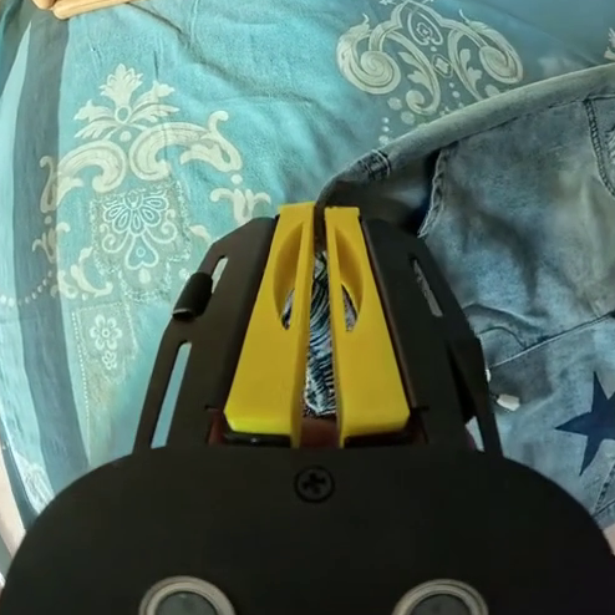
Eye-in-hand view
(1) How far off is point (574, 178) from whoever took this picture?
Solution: Roughly 369 mm
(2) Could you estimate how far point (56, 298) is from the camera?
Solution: Roughly 384 mm
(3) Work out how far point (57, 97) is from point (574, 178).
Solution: Roughly 757 mm
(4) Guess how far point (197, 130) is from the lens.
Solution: Roughly 378 mm
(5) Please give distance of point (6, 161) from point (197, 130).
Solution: Roughly 317 mm
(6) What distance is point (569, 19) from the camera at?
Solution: Roughly 362 mm
